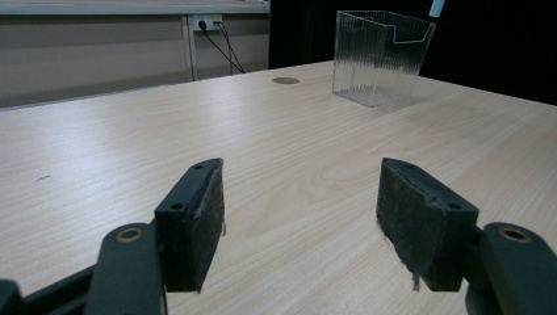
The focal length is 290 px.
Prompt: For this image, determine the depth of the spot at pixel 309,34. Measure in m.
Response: approx. 1.456 m

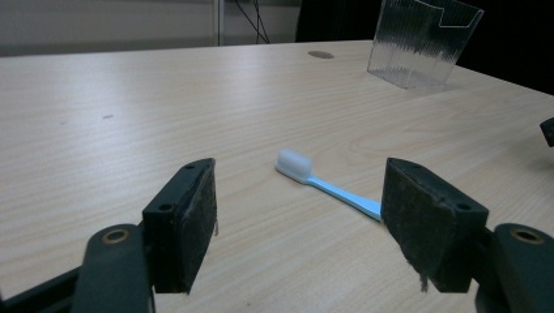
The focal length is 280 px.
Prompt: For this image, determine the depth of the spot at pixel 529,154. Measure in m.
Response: approx. 0.262 m

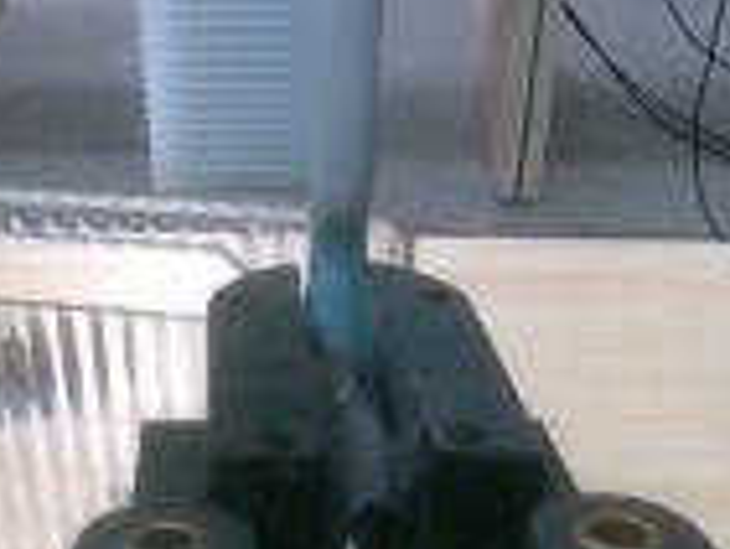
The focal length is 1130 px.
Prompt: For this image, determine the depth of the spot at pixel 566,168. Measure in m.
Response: approx. 1.876 m

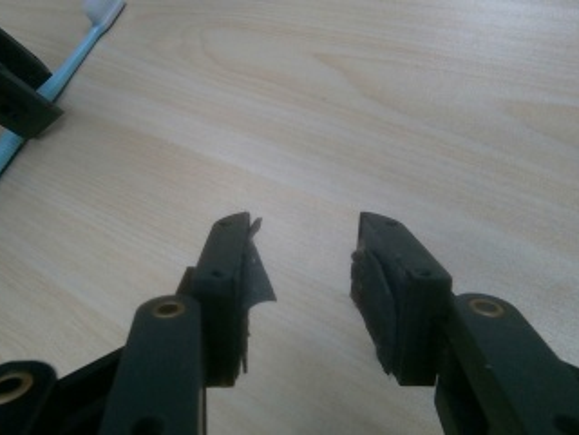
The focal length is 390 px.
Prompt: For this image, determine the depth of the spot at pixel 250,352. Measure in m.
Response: approx. 0.140 m

